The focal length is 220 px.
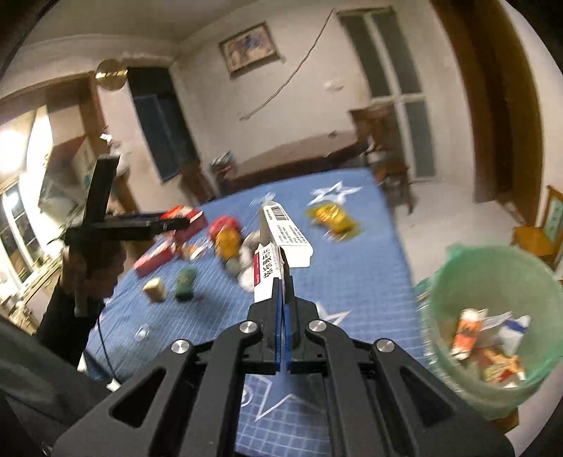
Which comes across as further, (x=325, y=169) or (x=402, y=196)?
(x=402, y=196)

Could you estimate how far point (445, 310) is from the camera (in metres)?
0.238

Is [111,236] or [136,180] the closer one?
[111,236]

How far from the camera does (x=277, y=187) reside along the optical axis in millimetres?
773

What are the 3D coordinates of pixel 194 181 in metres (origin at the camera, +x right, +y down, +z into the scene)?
(-0.867, -0.486, 1.915)

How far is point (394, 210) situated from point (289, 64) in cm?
177.5

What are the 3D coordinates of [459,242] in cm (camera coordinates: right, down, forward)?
(118.7, 7.2, 110.5)

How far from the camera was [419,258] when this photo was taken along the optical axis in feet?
3.824

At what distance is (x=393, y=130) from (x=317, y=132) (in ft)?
2.664

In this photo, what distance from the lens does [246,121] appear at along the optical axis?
2.155 metres

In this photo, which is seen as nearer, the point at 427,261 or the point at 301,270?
the point at 301,270

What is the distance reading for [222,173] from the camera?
7.506 feet

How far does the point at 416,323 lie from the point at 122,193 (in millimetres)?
1805

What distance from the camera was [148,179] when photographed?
153.2 centimetres

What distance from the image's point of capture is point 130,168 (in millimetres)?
1336

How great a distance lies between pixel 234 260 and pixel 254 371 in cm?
30.2

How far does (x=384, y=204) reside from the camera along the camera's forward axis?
1.451 ft

